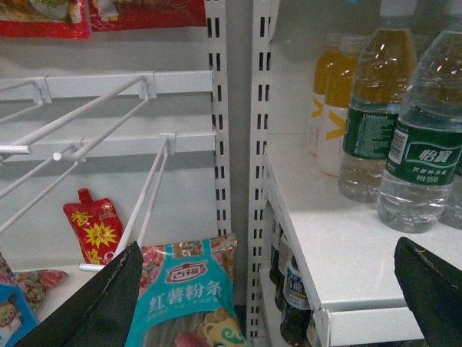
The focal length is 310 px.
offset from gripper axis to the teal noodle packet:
left 85 mm, down 342 mm
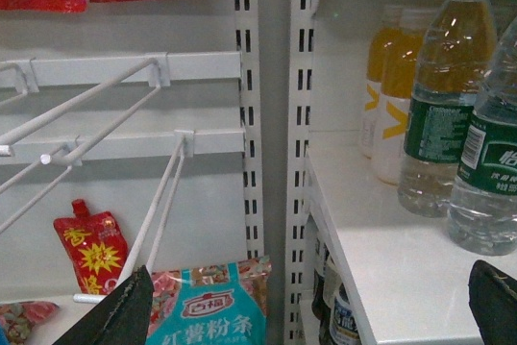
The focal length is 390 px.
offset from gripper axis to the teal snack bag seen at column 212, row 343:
left 86 mm, down 342 mm
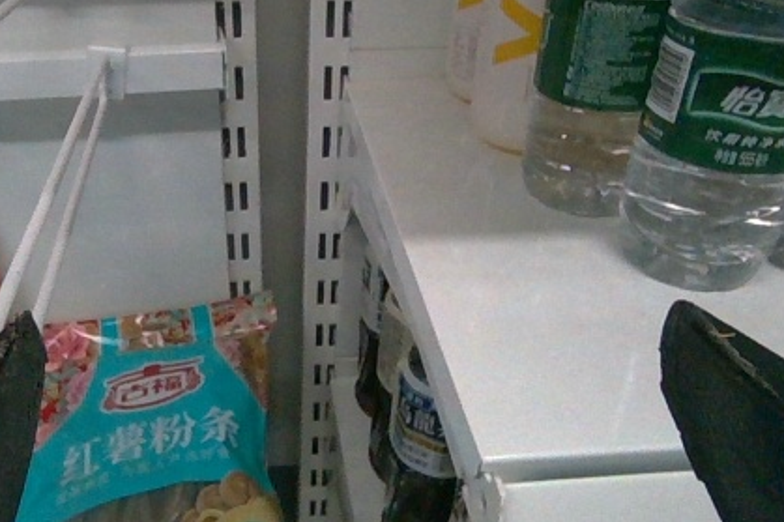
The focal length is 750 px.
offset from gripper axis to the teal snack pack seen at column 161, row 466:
left 85 mm, down 342 mm
